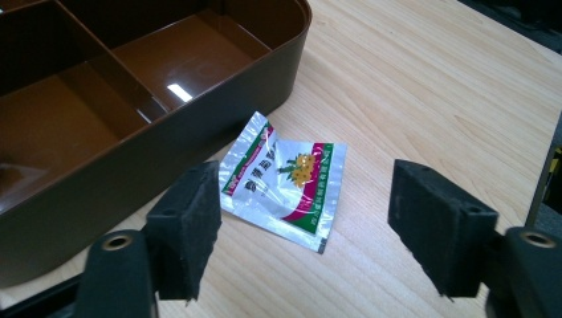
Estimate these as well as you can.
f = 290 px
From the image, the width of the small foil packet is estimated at 7.7 centimetres.
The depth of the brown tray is 19.3 centimetres.
